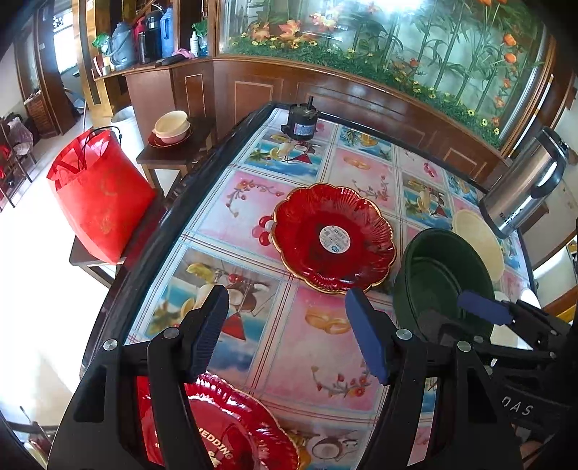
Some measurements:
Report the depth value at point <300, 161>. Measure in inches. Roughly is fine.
15 inches
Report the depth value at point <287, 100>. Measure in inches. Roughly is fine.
41 inches
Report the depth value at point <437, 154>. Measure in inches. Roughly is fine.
39 inches
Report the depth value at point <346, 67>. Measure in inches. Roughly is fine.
33 inches
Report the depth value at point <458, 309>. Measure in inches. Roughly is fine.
10 inches
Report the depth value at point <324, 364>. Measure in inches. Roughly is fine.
8 inches
